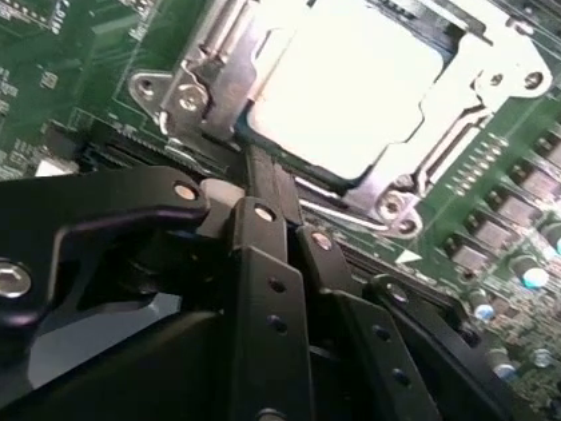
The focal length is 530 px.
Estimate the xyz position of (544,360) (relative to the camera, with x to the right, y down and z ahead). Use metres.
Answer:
(0.101, 0.058, 0.216)

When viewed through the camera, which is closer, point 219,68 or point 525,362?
point 219,68

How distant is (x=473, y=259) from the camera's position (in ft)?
0.596

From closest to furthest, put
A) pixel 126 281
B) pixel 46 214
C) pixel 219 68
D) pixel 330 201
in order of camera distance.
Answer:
pixel 46 214 < pixel 126 281 < pixel 219 68 < pixel 330 201

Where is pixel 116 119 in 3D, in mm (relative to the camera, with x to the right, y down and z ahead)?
(-49, -27, 155)

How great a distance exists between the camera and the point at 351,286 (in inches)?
4.56

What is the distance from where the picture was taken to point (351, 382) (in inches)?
3.44

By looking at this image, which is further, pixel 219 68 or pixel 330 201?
pixel 330 201

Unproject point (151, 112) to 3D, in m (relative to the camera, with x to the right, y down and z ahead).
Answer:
(-0.038, -0.029, 0.154)

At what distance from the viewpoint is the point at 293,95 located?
0.147 m

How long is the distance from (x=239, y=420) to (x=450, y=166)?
129mm

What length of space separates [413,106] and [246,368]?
105 millimetres

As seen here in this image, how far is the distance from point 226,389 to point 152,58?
0.107 metres

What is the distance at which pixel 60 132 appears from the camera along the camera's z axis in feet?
0.456

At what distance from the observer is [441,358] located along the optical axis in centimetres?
10.7

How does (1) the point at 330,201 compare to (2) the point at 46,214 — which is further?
(1) the point at 330,201

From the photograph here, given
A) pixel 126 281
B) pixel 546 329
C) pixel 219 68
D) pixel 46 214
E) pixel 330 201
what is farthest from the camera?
pixel 546 329

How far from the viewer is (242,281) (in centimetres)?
8.9

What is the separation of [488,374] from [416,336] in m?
0.015

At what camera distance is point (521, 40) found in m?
0.151

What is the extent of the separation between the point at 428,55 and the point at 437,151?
0.031 metres

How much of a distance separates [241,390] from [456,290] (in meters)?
0.147

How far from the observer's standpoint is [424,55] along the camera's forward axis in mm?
144
